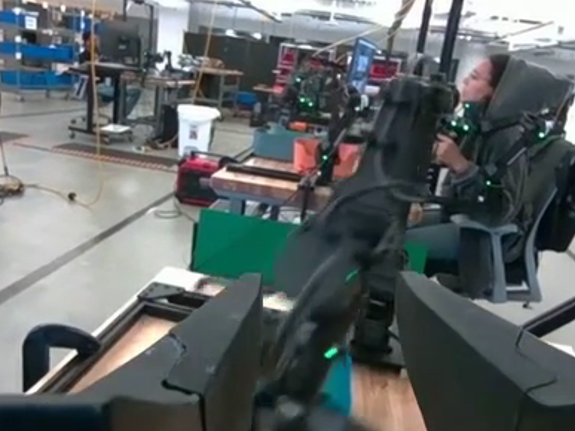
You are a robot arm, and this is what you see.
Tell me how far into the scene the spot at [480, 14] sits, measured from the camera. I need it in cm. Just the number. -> 485.9
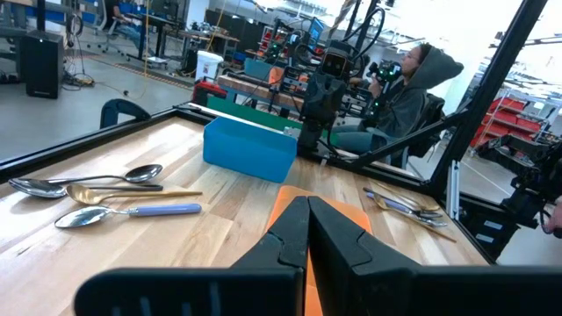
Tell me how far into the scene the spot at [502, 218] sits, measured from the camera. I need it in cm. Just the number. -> 75.0
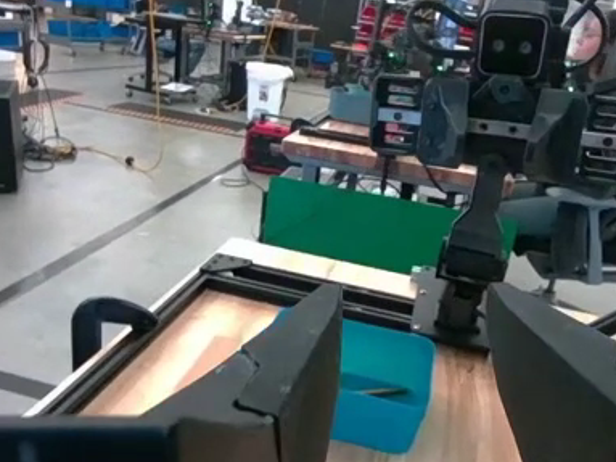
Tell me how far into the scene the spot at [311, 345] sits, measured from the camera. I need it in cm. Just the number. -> 7.7
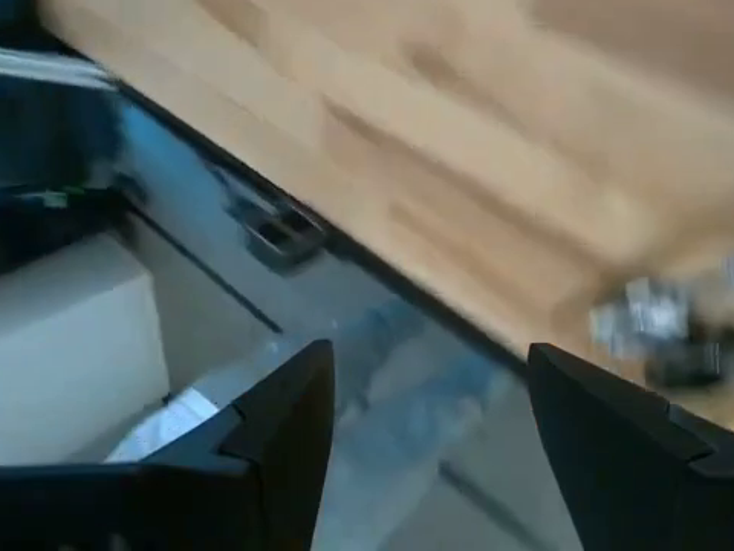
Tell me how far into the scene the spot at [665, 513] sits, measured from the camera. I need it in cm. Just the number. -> 6.0
